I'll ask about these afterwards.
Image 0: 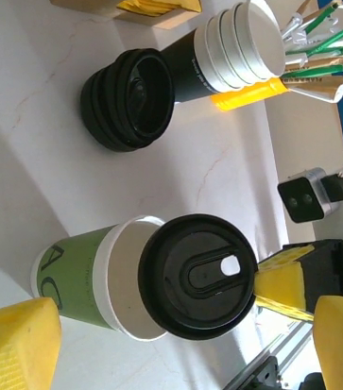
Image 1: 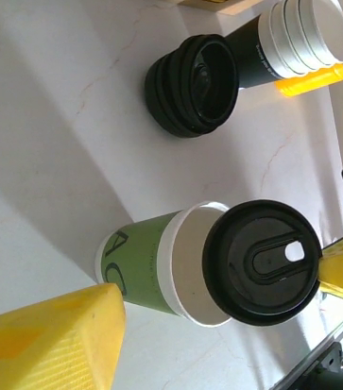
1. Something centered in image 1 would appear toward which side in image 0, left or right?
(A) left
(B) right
A
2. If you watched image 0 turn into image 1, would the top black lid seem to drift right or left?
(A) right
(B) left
A
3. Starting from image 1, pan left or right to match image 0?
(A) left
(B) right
B
